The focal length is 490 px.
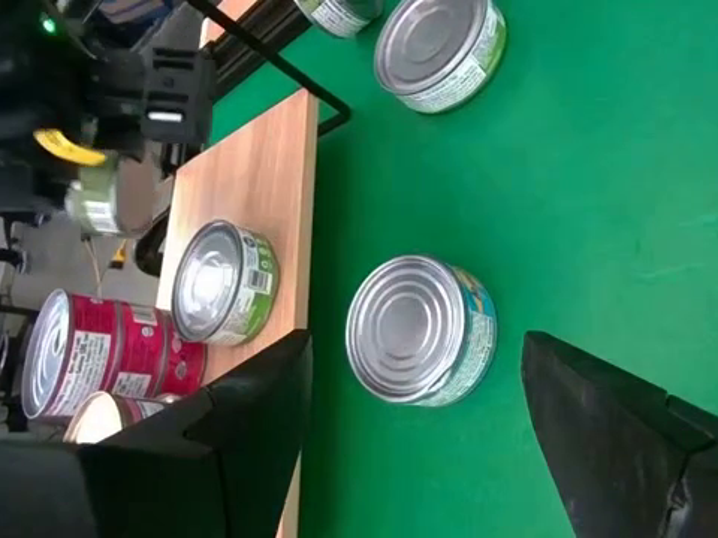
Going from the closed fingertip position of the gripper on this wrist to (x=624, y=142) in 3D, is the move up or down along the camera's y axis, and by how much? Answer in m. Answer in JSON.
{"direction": "up", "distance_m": 0.084}

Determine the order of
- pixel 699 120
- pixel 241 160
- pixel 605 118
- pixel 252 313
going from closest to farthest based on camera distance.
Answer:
pixel 699 120
pixel 605 118
pixel 252 313
pixel 241 160

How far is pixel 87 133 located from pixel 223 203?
0.15 metres

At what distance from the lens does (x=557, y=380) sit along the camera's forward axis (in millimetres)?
88

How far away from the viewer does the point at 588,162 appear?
0.822 ft

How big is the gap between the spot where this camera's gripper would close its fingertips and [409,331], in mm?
155

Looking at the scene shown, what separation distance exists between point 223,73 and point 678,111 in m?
0.47

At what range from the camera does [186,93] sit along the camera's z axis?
265 millimetres

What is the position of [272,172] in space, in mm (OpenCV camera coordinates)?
(-65, -73, 370)

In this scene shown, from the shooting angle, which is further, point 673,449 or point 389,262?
point 389,262

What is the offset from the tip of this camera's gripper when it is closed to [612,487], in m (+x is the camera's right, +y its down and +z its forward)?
(0.025, 0.013, -0.038)

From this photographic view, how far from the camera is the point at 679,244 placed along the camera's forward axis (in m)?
0.21

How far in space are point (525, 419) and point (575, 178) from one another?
0.420 feet

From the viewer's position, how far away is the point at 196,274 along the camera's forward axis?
0.34 metres

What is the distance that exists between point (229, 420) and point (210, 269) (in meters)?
0.28

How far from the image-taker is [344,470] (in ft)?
1.01

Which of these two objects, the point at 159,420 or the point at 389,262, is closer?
the point at 159,420

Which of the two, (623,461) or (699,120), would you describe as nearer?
(623,461)

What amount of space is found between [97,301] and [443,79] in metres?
0.27

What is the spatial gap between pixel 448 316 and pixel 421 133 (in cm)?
15.0

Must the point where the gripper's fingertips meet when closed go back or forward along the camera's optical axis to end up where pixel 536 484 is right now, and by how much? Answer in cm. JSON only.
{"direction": "forward", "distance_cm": 11.9}

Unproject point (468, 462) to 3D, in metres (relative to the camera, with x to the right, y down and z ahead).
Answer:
(0.058, 0.103, 0.254)

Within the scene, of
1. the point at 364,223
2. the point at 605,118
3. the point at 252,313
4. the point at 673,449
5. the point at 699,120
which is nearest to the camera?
the point at 673,449

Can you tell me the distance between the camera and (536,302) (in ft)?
0.82

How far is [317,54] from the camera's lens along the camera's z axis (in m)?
0.46

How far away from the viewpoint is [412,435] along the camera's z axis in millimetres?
281

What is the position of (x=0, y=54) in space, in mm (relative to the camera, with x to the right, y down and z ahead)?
(-158, -95, 217)
